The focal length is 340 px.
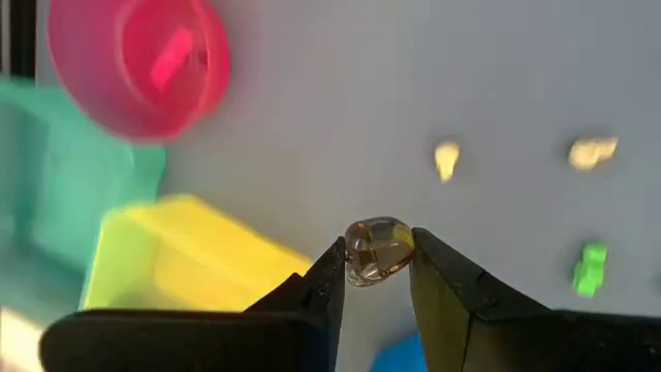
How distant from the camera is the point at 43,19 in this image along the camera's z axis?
26.6 cm

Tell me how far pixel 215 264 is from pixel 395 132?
15.4 cm

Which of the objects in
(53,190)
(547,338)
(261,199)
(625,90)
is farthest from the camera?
(53,190)

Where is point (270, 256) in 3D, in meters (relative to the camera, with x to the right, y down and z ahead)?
(-0.051, 0.054, 0.267)

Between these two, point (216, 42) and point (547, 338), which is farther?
point (216, 42)

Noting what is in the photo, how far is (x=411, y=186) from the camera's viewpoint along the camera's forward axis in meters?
0.25

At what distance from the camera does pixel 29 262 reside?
1.072ft

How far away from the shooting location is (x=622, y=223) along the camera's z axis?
0.22 meters

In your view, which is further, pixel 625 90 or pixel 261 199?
pixel 261 199

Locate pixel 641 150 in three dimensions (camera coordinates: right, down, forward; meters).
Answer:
(0.193, -0.025, 0.207)

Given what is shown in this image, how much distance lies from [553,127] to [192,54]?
25.6 centimetres

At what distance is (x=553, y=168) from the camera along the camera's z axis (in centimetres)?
22.2

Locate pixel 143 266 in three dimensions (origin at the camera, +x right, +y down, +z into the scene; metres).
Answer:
(-0.177, 0.071, 0.308)

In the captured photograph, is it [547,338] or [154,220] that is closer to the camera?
[547,338]

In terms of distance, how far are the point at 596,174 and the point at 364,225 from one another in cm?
20.2

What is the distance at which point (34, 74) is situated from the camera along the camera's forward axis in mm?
284

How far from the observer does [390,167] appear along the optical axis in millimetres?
245

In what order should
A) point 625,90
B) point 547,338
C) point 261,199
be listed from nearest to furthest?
point 547,338 → point 625,90 → point 261,199

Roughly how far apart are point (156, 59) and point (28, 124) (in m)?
0.13

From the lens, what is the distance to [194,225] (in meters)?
0.25

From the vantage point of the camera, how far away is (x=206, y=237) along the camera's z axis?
0.815 feet
